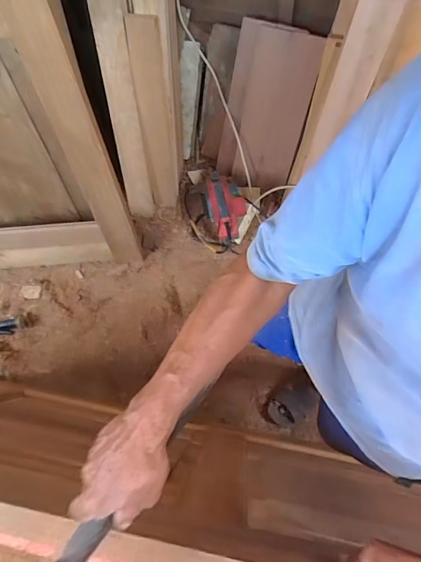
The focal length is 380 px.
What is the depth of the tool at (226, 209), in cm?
143.4
